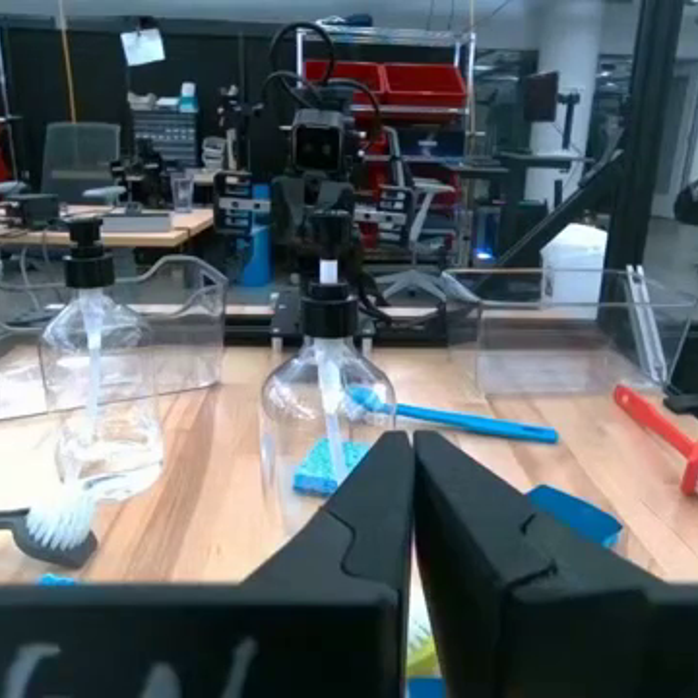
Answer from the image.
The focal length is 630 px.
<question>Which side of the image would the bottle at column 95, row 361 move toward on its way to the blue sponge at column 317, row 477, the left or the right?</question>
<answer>Right.</answer>
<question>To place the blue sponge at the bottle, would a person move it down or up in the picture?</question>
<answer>Up.</answer>
